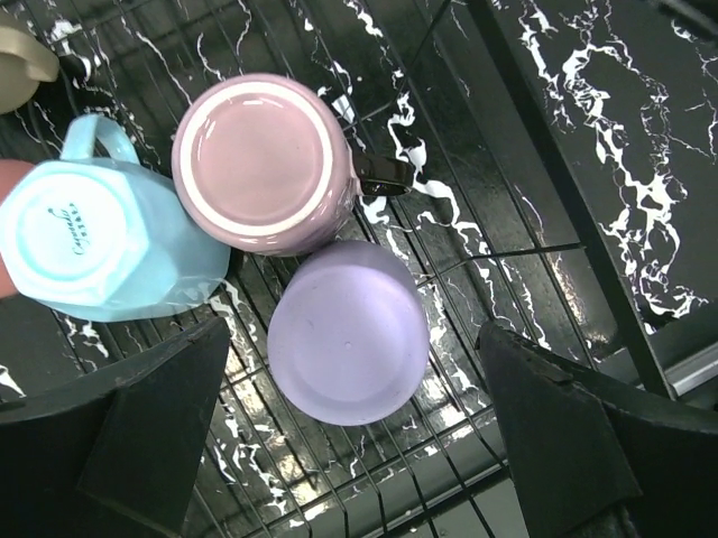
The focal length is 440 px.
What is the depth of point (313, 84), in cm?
30.8
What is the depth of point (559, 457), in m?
0.09
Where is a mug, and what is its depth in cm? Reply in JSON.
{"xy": [28, 64], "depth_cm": 24.7}
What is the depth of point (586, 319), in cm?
32.6
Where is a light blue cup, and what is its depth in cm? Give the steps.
Position in the image: (101, 243)
Opposite edges: (42, 302), (171, 181)
Size in the image = √((171 - 42)² + (302 - 181)²) = 177 px
Actual size ≈ 7.5 cm
Distance from the camera = focal length · actual size / size in the image = 440 · 7.5 / 177 = 18.6 cm
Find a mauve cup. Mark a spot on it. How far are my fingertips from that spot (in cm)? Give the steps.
Where the fingertips would meet: at (355, 329), depth ≈ 14.9 cm
Mauve cup: at (270, 178), depth ≈ 20.2 cm
Forward = object depth - fingertip depth = 20.2 - 14.9 = 5.3 cm
Right of the fingertips ≈ -3.9 cm
Down from the fingertips ≈ -6.3 cm
Total distance = √(forward² + right² + down²) = √(5.3² + (-3.9)² + (-6.3)²) = 9.1 cm
